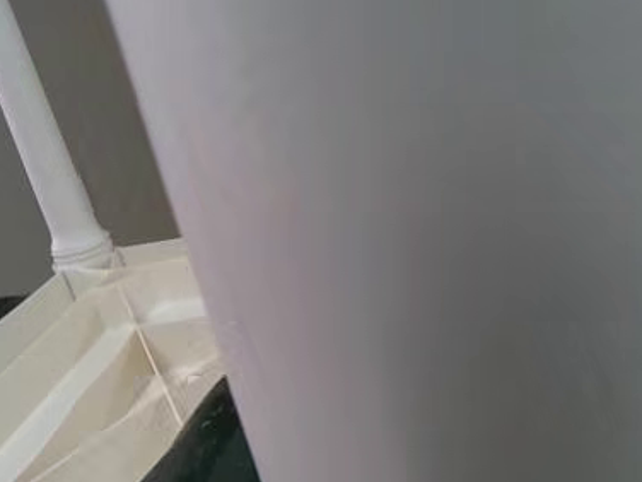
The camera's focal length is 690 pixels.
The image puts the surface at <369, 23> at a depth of 0.049 m.
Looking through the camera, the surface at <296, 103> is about 0.052 m away.
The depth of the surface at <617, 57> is 0.050 m.
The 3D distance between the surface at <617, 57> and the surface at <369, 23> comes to 0.019 m.
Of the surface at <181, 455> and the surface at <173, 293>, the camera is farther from the surface at <173, 293>.
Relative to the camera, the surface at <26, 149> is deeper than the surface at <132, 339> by 0.094 m.
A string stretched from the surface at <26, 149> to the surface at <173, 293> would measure 0.167 m.
